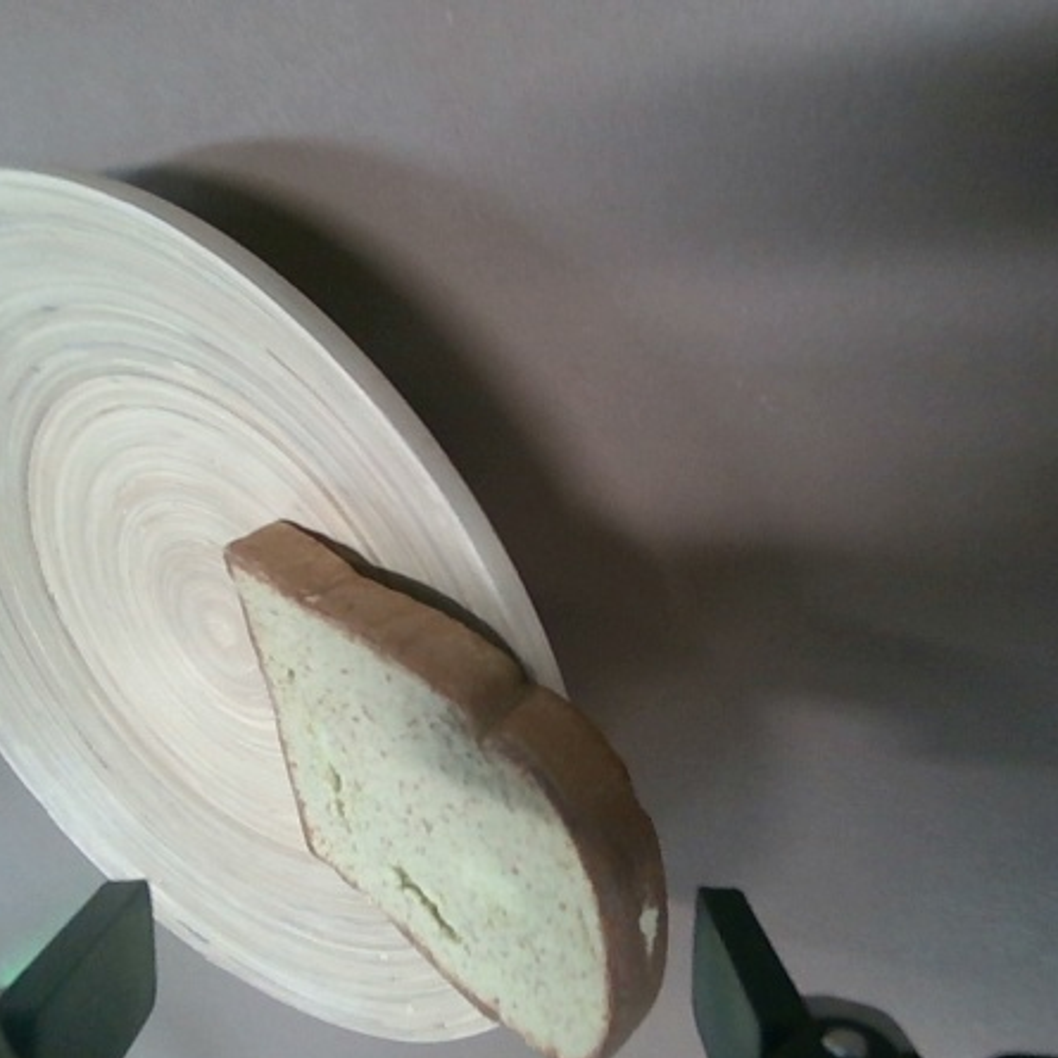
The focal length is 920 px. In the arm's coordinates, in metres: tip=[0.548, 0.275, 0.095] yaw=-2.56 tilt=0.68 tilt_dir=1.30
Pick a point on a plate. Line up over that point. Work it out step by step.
Plate: at (63, 450)
Where the gripper would land: (515, 802)
Gap right in the image ≈ -0.199 m
Gap up in the image ≈ 0.016 m
Image right, in the arm's axes = (cos(yaw), sin(yaw)) = (cos(-2.56), sin(-2.56)) = (-0.836, -0.549)
Image up, in the arm's axes = (-sin(yaw), cos(yaw)) = (0.549, -0.836)
Move = gap right × image right + gap up × image up = -0.199 × (-0.836, -0.549) + 0.016 × (0.549, -0.836) = (0.175, 0.096) m
Goal = tip + move = (0.548, 0.275) + (0.175, 0.096) = (0.723, 0.371) m
Length of the move = √(0.175² + 0.096²) = 0.200 m
Lined up already (within 0.02 m)? 0.200 ≥ 0.02, so no
